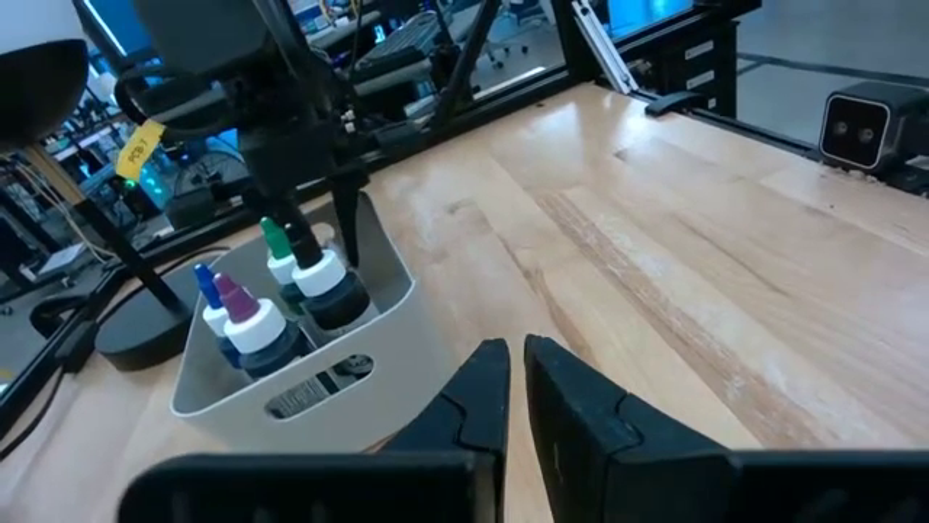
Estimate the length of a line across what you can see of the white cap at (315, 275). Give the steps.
True span ≈ 2.6 cm
Opposite edges: (299, 287), (339, 261)
Span in pixels = √((339 - 299)² + (287 - 261)²) = 48 px
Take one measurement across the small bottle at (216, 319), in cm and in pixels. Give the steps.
True span ≈ 6.0 cm
Opposite edges: (197, 264), (232, 366)
Span in pixels = √((232 - 197)² + (366 - 264)²) = 108 px
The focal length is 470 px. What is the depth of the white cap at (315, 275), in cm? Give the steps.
Distance = focal length × true span / span in pixels = 470 × 2.6 / 48 = 25.5 cm
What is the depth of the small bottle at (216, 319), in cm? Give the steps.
Distance = focal length × true span / span in pixels = 470 × 6.0 / 108 = 26.1 cm
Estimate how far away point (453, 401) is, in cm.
7.1
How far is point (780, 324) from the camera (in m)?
0.247
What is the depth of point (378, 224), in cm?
38.8
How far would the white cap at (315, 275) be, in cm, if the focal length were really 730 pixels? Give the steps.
Distance = focal length × true span / span in pixels = 730 × 2.6 / 48 = 39.5 cm
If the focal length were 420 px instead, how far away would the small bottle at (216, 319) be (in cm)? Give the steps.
Distance = focal length × true span / span in pixels = 420 × 6.0 / 108 = 23.3 cm
